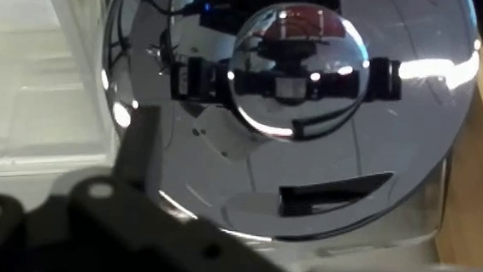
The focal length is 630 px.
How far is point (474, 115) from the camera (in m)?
0.278
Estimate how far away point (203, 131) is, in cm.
21.4
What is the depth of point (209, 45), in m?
0.209
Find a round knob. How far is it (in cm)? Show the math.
Position in the image: (298, 64)
Edge pixels: (228, 71), (368, 71)
Size in pixels = 368 - 228 = 140 px
Physical size: about 4.6 cm
Depth = focal length * physical size / size in pixels = 630 * 4.6 / 140 = 20.7 cm
